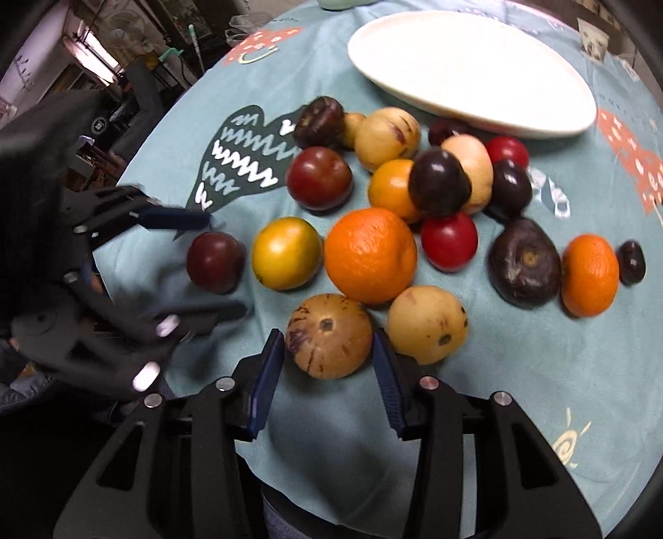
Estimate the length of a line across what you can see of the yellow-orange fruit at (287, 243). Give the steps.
Real span ≈ 4.0 cm
Edge pixels: (287, 217), (287, 291)
Span in the image = 291 − 217 = 74 px
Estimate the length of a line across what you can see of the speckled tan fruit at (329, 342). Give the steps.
Real span ≈ 4.1 cm
Edge pixels: (329, 293), (329, 379)
Span in the image = 379 − 293 = 86 px
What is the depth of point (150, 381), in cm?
7.7
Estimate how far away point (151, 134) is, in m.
0.299
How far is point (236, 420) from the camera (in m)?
0.064
